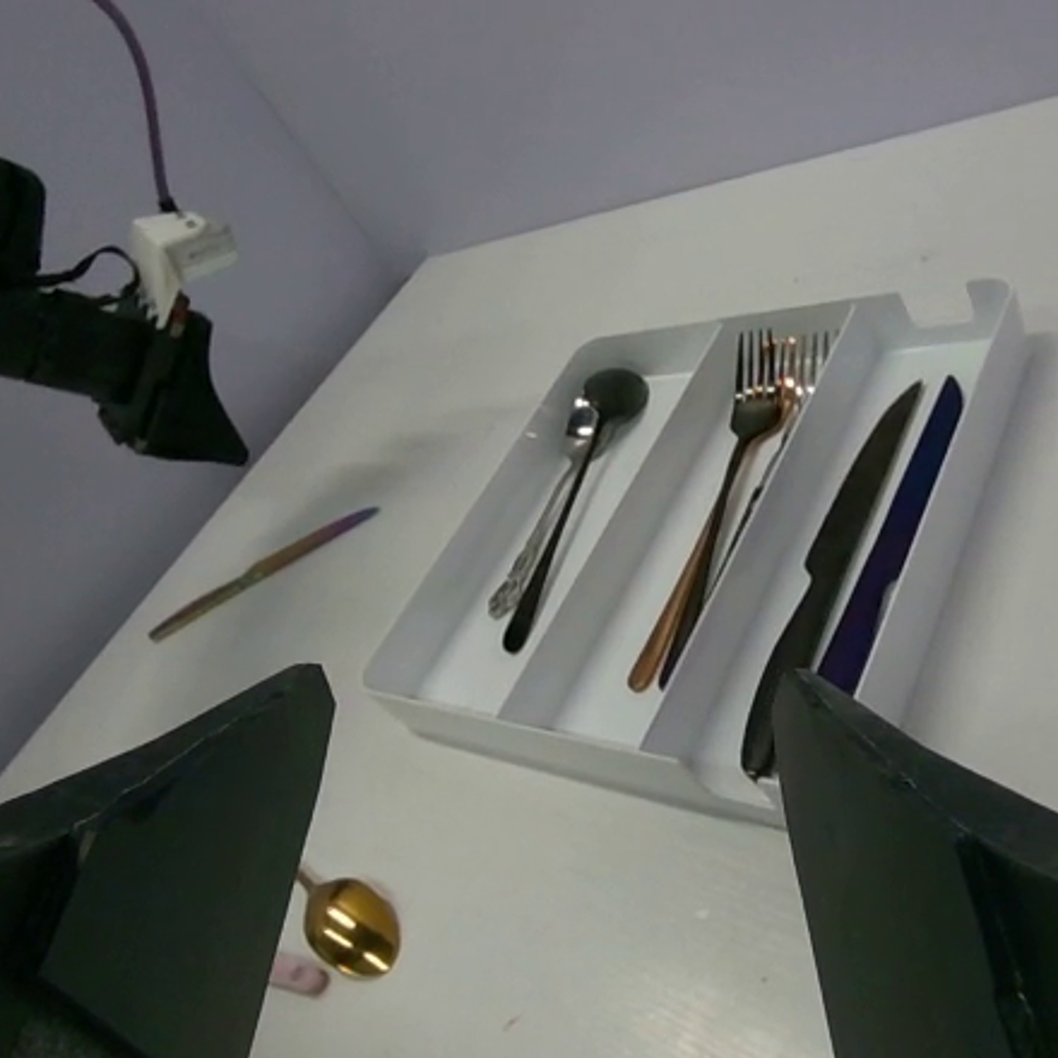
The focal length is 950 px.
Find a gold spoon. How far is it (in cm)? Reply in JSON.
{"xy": [352, 924], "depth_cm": 40.9}
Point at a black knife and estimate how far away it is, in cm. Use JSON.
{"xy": [847, 518], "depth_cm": 41.5}
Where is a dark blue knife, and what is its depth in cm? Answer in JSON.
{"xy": [859, 619], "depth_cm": 37.5}
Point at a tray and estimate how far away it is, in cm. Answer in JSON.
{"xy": [554, 708], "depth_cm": 43.4}
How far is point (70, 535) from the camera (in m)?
0.78
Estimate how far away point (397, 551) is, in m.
0.61
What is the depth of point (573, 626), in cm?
44.5
